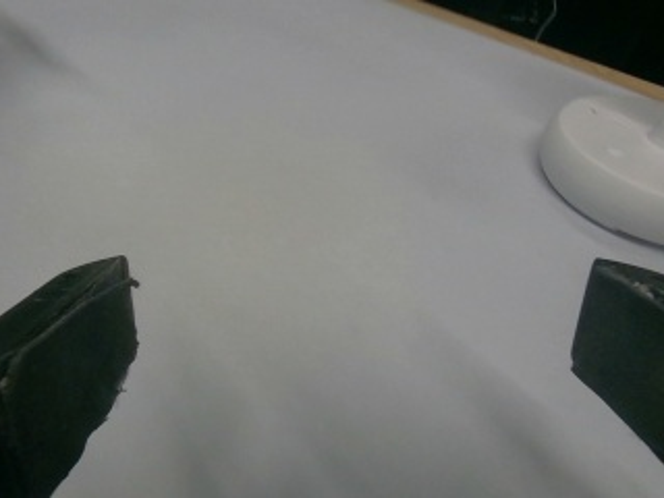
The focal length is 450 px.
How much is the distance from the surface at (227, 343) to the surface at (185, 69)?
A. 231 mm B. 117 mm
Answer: A.
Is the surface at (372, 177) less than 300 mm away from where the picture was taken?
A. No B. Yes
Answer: B.
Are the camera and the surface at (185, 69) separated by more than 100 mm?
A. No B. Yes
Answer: B.
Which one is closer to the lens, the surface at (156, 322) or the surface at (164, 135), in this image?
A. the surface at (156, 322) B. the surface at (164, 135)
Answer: A.
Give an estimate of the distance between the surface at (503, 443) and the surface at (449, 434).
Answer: 18 mm
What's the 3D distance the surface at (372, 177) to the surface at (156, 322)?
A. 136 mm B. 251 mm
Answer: A.
